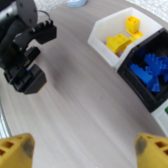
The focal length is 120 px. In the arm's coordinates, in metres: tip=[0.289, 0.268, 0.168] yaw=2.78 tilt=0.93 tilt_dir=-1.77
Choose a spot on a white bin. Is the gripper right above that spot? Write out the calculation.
White bin: pixel (163, 121)
Spot straight below the gripper: (102, 137)
Gap right in the picture ≈ 0.130 m
Gap up in the picture ≈ 0.016 m
Picture right, in the arm's axes = (cos(yaw), sin(yaw)) = (cos(2.78), sin(2.78)) = (-0.935, 0.354)
Picture up, in the arm's axes = (-sin(yaw), cos(yaw)) = (-0.354, -0.935)
Move = gap right * picture right + gap up * picture up = 0.130 * (-0.935, 0.354) + 0.016 * (-0.354, -0.935) = (-0.127, 0.031) m
Goal = tip + move = (0.289, 0.268) + (-0.127, 0.031) = (0.162, 0.299) m
Length of the move = sqrt((-0.127)^2 + 0.031^2) = 0.131 m
Lined up (within 0.02 m)? 0.131 >= 0.02, so no
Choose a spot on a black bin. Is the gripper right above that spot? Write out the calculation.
Black bin: pixel (133, 85)
Spot straight below the gripper: (102, 137)
Gap right in the picture ≈ 0.073 m
Gap up in the picture ≈ 0.100 m
Picture right, in the arm's axes = (cos(yaw), sin(yaw)) = (cos(2.78), sin(2.78)) = (-0.935, 0.354)
Picture up, in the arm's axes = (-sin(yaw), cos(yaw)) = (-0.354, -0.935)
Move = gap right * picture right + gap up * picture up = 0.073 * (-0.935, 0.354) + 0.100 * (-0.354, -0.935) = (-0.104, -0.068) m
Goal = tip + move = (0.289, 0.268) + (-0.104, -0.068) = (0.185, 0.200) m
Length of the move = sqrt((-0.104)^2 + (-0.068)^2) = 0.124 m
Lined up (within 0.02 m)? 0.124 >= 0.02, so no
